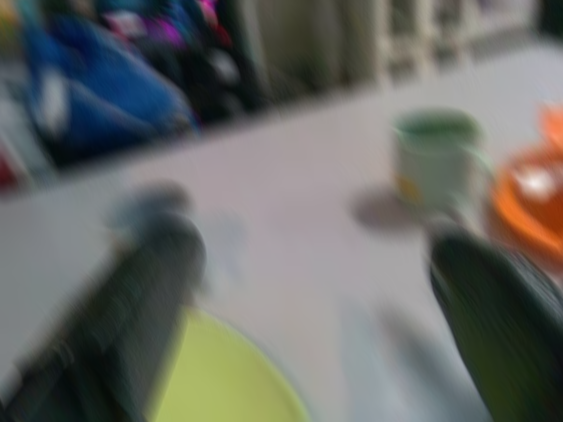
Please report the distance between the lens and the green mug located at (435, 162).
~31.5 centimeters
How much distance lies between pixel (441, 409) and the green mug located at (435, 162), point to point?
~19.7 centimeters
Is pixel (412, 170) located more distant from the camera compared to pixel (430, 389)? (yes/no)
yes
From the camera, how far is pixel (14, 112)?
~61.0 centimeters
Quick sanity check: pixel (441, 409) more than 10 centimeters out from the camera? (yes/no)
yes
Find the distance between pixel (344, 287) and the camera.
~29.2 centimeters
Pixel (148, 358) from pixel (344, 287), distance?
~23.7 centimeters
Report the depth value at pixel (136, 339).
~6.4 centimeters
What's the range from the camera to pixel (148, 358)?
~7.0 centimeters
